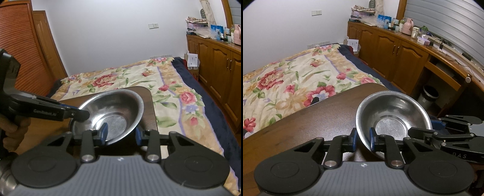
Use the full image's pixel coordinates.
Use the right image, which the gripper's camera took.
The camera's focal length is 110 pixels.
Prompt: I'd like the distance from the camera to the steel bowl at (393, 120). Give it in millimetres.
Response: Depth: 203 mm.

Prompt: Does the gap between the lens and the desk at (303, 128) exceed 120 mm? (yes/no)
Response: Yes.

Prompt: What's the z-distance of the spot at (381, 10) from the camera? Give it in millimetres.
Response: Its depth is about 1290 mm.

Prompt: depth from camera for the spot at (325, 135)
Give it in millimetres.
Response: Maybe 173 mm.

